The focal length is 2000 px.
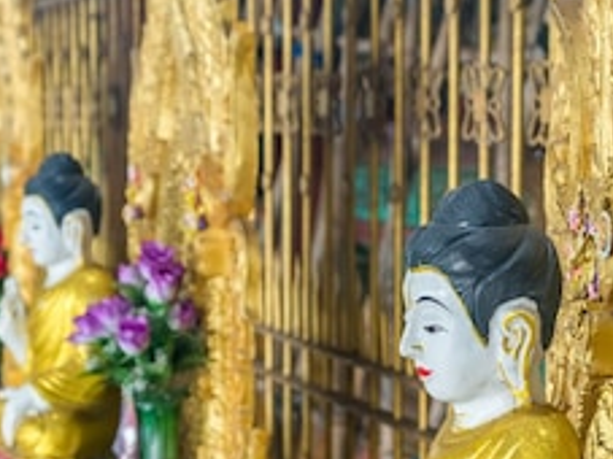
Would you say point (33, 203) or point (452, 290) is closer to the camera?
point (452, 290)

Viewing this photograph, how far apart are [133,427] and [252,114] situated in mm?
882

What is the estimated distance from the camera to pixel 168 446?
477 cm

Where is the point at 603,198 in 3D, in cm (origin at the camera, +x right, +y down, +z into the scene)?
(46, -5, 310)

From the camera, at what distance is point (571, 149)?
10.6 feet

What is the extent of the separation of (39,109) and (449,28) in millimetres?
2879

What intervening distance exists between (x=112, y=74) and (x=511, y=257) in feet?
15.2

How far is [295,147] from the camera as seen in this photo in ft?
17.9

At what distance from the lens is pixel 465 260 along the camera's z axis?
285cm

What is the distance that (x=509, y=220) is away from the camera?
2.91 m

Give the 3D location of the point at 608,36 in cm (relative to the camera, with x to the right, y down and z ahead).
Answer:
(47, -30, 310)

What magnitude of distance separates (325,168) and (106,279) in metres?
0.79

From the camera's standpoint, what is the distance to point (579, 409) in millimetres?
3155

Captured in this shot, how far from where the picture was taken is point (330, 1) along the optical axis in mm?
5055

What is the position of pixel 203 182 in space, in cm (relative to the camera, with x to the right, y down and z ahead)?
(-25, -11, 483)

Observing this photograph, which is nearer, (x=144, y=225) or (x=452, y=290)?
(x=452, y=290)

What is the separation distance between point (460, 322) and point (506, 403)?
147 millimetres

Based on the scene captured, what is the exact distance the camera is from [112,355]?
15.2 feet

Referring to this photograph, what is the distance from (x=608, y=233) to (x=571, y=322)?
18 centimetres

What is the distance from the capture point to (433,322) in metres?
2.89
